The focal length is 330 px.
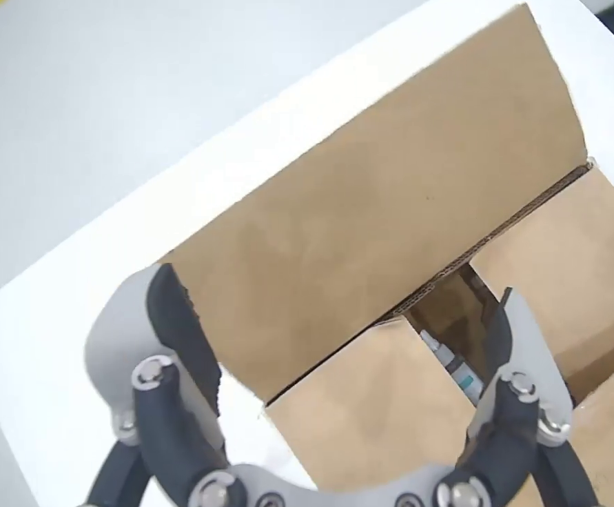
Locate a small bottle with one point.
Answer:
(459, 371)

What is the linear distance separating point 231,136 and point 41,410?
1.403ft

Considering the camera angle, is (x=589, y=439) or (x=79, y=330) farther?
(x=79, y=330)

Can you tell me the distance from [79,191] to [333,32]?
1.05 m

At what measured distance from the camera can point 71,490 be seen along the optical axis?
391 mm

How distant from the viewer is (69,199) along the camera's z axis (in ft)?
3.91

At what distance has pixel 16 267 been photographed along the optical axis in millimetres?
1152

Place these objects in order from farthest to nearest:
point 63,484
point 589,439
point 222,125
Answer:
point 222,125 → point 63,484 → point 589,439

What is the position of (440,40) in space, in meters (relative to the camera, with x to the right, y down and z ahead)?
(0.182, -0.292, 0.443)

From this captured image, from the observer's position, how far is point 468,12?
446mm

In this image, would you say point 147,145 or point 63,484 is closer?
point 63,484

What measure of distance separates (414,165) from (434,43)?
0.35 metres

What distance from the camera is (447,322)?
0.36 m

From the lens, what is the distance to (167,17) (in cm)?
134.9

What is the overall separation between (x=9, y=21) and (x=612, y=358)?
7.488 ft

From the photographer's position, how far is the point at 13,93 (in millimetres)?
1372

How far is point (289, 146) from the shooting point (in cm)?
44.5

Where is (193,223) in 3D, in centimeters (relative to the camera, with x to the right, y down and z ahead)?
(-14.5, -3.8, 44.3)
